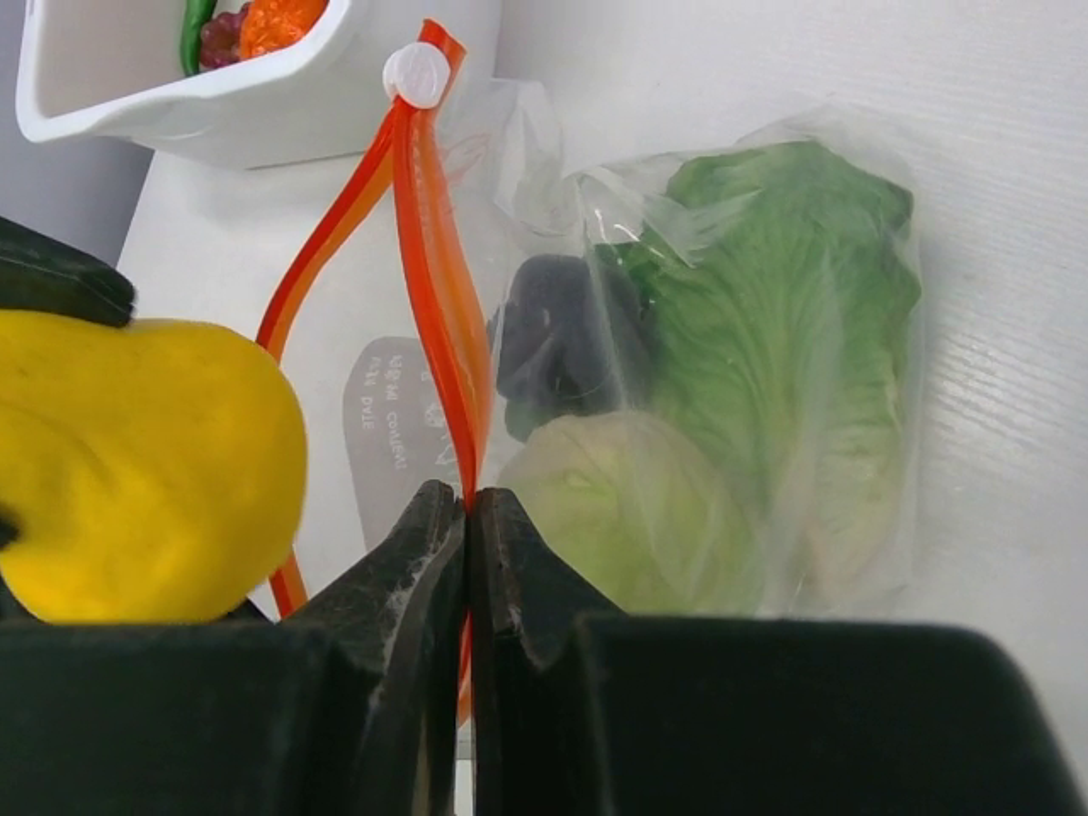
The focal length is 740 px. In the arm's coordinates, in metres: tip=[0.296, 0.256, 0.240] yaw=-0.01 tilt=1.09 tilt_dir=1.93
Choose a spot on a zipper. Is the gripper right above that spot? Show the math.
Zipper: pixel (437, 289)
Going straight down, the gripper lands at: (730, 489)
Gap right in the image ≈ -0.001 m
Gap up in the image ≈ 0.041 m
Image right, in the arm's axes = (cos(yaw), sin(yaw)) = (cos(-0.01), sin(-0.01)) = (1.000, -0.010)
Image up, in the arm's axes = (-sin(yaw), cos(yaw)) = (0.010, 1.000)
Move = gap right × image right + gap up × image up = -0.001 × (1.000, -0.010) + 0.041 × (0.010, 1.000) = (-0.001, 0.041) m
Goal = tip + move = (0.296, 0.256) + (-0.001, 0.041) = (0.295, 0.297) m
Length of the move = √((-0.001)² + 0.041²) = 0.041 m
Lined up (within 0.02 m)? 0.041 ≥ 0.02, so no
